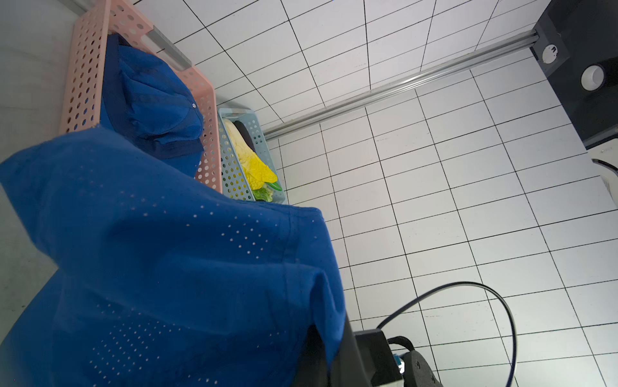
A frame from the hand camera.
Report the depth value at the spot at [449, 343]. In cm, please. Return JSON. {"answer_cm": 55.1}
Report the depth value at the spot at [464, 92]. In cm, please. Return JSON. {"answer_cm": 66.0}
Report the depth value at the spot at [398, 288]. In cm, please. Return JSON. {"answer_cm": 60.3}
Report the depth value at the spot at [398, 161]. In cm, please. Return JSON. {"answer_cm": 67.2}
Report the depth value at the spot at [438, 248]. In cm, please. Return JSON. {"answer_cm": 59.6}
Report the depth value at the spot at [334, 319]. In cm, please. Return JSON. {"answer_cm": 7.3}
